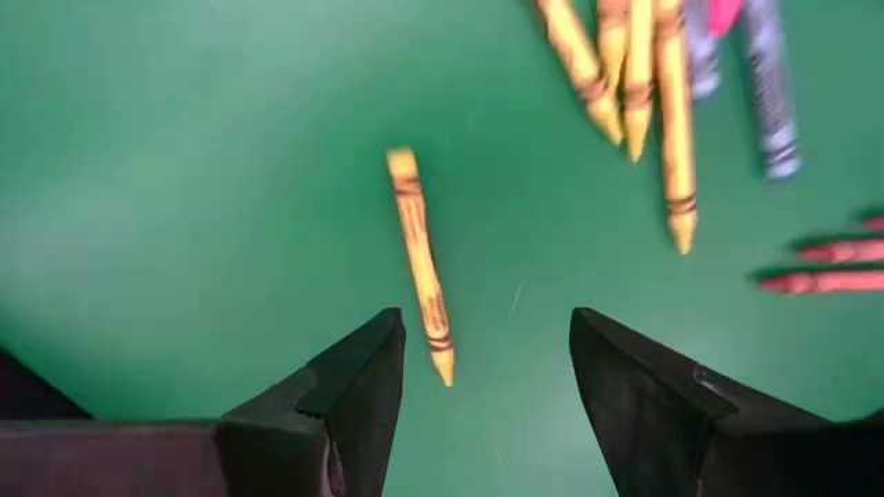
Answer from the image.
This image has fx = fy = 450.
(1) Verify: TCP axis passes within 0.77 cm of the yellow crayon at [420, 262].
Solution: no
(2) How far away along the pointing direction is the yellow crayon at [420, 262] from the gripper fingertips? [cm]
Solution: 4.7 cm
